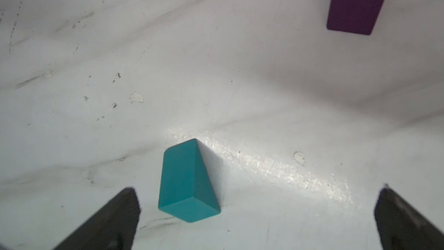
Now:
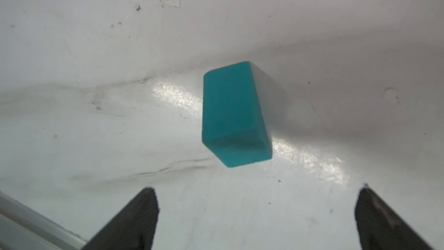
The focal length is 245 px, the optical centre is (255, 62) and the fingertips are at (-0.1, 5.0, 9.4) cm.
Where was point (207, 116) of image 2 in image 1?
[168, 182]
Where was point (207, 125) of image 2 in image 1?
[169, 190]
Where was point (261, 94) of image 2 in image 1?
[206, 163]
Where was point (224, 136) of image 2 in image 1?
[182, 198]
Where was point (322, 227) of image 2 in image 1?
out of view
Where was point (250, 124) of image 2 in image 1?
[200, 187]
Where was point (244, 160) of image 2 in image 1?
[200, 216]
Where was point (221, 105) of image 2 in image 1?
[178, 173]
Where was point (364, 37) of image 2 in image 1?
[273, 115]
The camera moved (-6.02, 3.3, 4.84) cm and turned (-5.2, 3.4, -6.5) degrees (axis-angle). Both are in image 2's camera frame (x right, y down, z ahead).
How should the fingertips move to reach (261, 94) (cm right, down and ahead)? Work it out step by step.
Same point in image 1: (206, 163)
Lens distortion: small
Corrected for the turn = (206, 163) rotated by (5.2, -3.4, 6.5) degrees = (183, 132)
Parallax in x = 183 - 261 = -78 px
Pixels from centre = 183 - 255 = -72 px
Depth = (focal length * move right - pixels from centre * move ahead) / parallax = (245 * (-6.02) - (-72) * 4.84) / (-78) = (-1474.9 - (-348.48)) / (-78) = -1126.42 / (-78) = 14.4 cm
Right of the camera = (x - centre x) * depth / focal length = (261 - 255) * 14.4 / 245 = 0.4 cm
Down from the camera = (y - centre y) * depth / focal length = (94 - 62) * 14.4 / 245 = 1.9 cm
From the fingertips = (right, down, depth) - fingertips = (0.4, 1.9, 14.4) - (-0.1, 5.0, 9.4) = (0.5, -3.1, 5.0) cm
Between the fingers? no
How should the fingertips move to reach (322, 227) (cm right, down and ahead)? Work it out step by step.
Same point in image 1: out of view, so can't triangulate
Depth by eye ≈ 14.9 cm
Right of the camera ≈ 4.1 cm
Down from the camera ≈ 9.4 cm
From the fingertips = (right, down, depth) - fingertips = (4.1, 9.4, 14.9) - (-0.1, 5.0, 9.4) = (4.2, 4.4, 5.5) cm
Between the fingers? no
